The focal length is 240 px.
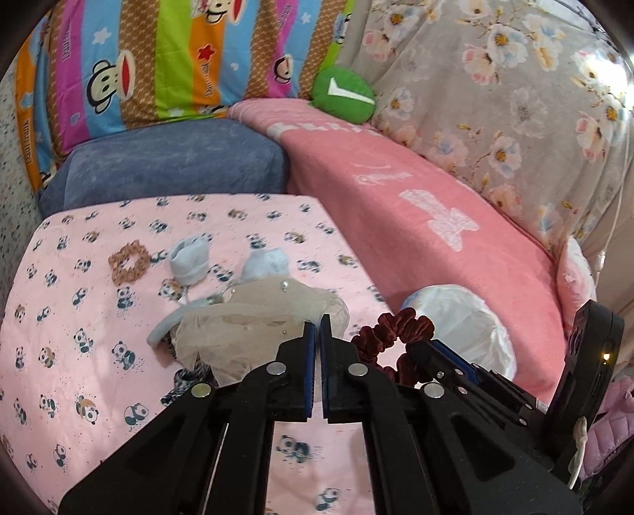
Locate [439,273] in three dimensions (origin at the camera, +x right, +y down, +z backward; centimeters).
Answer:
(27.0, 3.7, -49.3)

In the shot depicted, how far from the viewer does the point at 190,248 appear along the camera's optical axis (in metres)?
0.275

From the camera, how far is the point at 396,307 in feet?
1.920

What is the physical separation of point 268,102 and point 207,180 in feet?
1.901

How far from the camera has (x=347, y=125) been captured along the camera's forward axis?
0.995 m

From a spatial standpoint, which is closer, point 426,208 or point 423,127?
point 426,208

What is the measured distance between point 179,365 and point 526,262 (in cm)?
95.0

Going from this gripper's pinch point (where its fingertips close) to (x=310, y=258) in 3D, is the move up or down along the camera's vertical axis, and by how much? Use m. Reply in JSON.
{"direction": "up", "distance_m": 0.033}

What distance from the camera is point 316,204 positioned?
54.2 cm

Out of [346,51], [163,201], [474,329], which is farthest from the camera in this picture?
[346,51]

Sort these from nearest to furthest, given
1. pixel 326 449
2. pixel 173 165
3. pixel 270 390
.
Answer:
pixel 270 390, pixel 326 449, pixel 173 165

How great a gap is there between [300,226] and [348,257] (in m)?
0.108

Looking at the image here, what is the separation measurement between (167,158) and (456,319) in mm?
824

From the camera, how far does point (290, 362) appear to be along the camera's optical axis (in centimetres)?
8.5

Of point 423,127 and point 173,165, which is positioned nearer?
point 173,165

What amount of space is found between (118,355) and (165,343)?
2.68 inches

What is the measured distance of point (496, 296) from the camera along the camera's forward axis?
43.3cm

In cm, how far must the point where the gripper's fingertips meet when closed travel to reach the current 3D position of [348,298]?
24.4

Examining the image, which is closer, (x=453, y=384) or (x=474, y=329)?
(x=453, y=384)

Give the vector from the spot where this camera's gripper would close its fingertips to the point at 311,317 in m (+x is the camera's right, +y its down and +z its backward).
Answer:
(-0.004, 0.000, -0.006)

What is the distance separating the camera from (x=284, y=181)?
833 millimetres

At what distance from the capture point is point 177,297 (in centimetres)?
28.0

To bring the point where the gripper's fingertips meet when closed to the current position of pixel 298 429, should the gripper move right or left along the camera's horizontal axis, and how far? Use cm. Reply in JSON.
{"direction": "left", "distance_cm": 2.1}

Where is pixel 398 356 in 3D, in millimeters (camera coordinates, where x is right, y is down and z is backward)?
(114, 141, -313)

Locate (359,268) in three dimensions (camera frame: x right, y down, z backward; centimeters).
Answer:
(7.4, 2.0, -42.4)

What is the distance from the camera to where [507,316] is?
0.403 metres

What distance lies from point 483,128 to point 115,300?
4.182 ft
